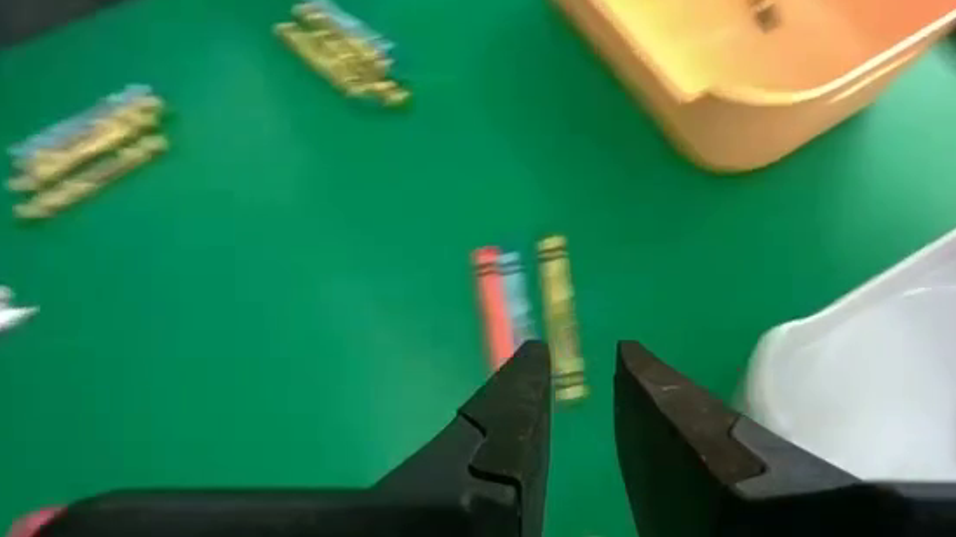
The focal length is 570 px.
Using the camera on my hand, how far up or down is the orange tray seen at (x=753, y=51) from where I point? Up: 64 millimetres.
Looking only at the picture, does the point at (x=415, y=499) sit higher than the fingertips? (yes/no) No.
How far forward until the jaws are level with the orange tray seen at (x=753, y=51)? 236 millimetres.
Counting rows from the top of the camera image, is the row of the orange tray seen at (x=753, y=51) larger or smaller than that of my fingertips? Smaller.
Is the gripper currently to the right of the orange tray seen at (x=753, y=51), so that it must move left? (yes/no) No.
